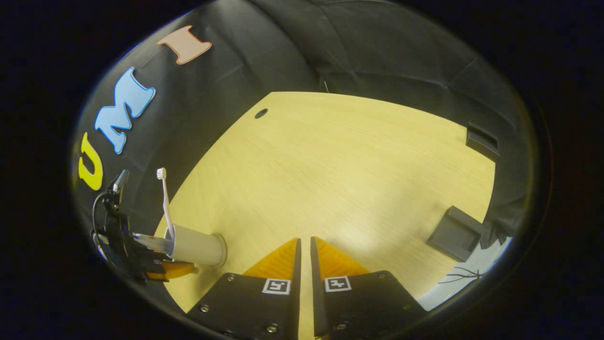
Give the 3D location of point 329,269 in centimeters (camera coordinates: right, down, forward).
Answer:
(1.9, 7.4, 8.3)

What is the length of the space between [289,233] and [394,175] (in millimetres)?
163

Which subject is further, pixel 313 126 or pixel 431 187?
pixel 313 126

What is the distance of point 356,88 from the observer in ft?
1.778

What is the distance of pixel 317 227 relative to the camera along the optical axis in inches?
7.22

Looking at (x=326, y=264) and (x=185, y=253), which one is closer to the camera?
(x=326, y=264)

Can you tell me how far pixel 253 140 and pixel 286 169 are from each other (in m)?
0.184

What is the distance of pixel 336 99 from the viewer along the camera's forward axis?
347mm

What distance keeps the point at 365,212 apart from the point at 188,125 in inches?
25.87

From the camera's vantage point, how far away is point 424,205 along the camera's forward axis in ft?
0.435

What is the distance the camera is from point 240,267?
191 mm

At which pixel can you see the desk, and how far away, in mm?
(350, 165), 217 mm

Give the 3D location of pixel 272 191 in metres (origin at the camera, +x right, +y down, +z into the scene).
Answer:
(-0.049, 0.040, 0.258)

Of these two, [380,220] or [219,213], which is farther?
[219,213]

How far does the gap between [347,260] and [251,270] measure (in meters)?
0.068

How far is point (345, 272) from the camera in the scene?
79 mm

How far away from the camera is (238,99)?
566 millimetres

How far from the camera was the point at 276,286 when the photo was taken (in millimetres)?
61
